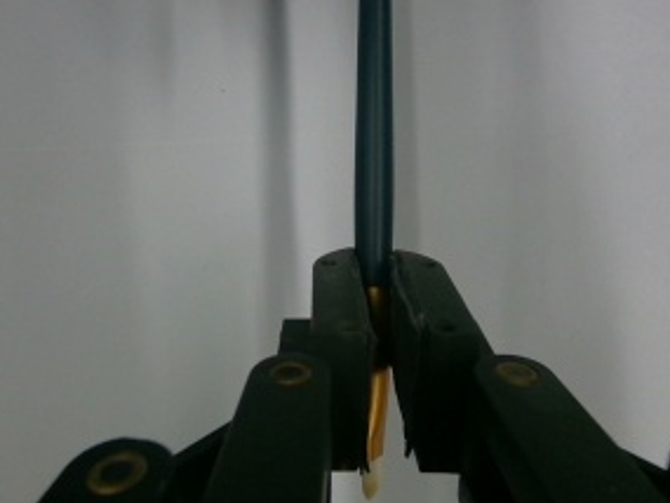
the spot at pixel (485, 325) range from camera (cm): 15.2
the spot at pixel (15, 501) observed depth (cm): 13.9
the spot at pixel (591, 327) distance from lens (cm): 15.5
